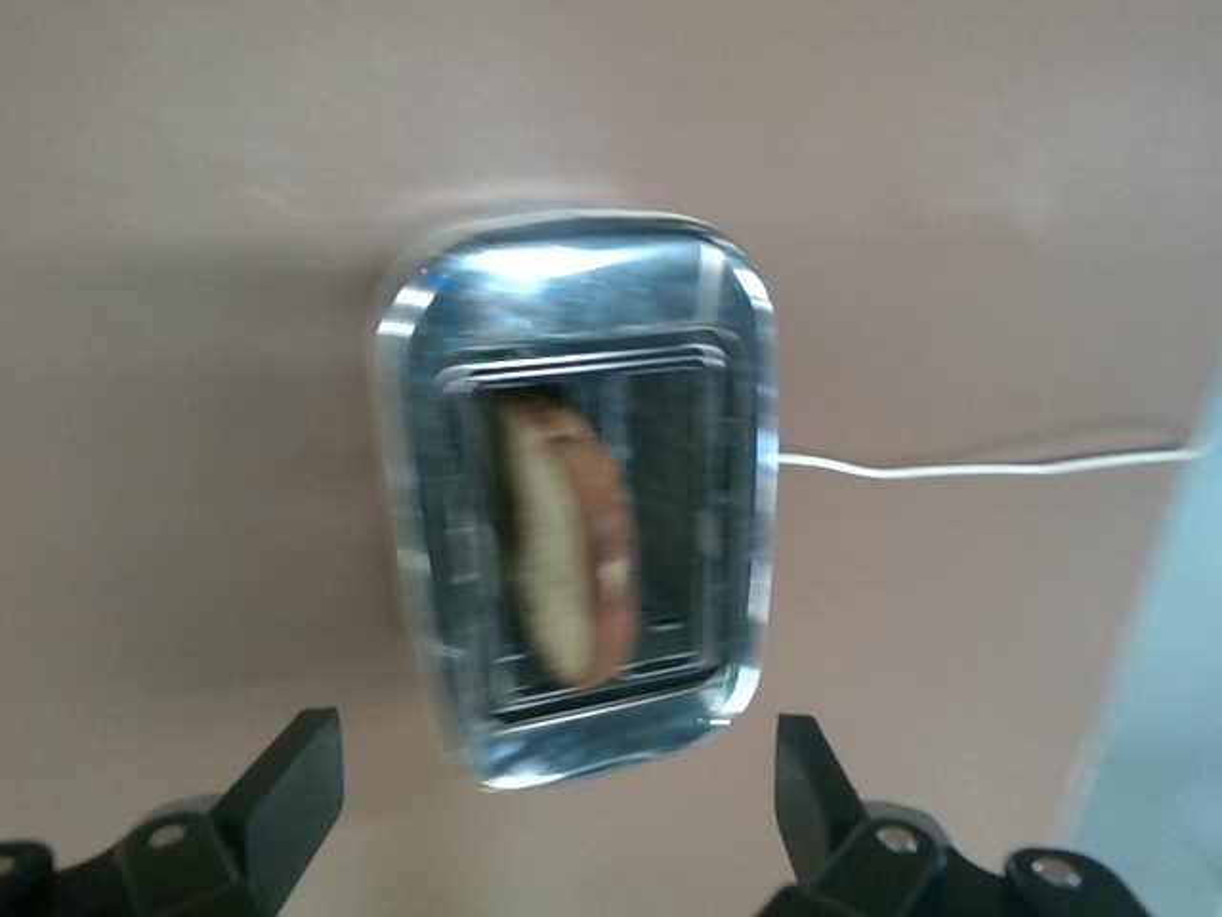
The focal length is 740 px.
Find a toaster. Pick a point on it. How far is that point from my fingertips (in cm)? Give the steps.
Where the fingertips would meet: at (567, 730), depth ≈ 16.4 cm
Toaster: at (749, 404), depth ≈ 30.3 cm
Ahead = object depth - fingertip depth = 30.3 - 16.4 = 13.9 cm
Right of the fingertips ≈ 6.5 cm
Down from the fingertips ≈ -8.3 cm
Distance = √(ahead² + right² + down²) = √(13.9² + 6.5² + (-8.3)²) = 17.4 cm
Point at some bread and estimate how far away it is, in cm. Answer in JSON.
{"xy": [562, 556], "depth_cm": 26.6}
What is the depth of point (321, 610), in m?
0.477
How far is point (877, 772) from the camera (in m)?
0.676
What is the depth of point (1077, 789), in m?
0.767
